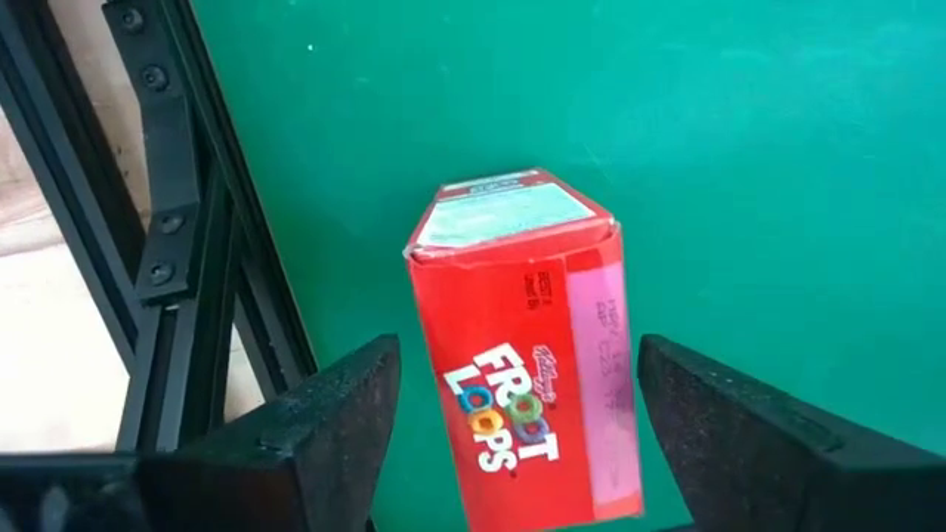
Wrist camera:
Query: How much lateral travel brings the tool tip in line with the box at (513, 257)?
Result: 0.3cm left
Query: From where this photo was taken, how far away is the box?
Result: 9.3cm
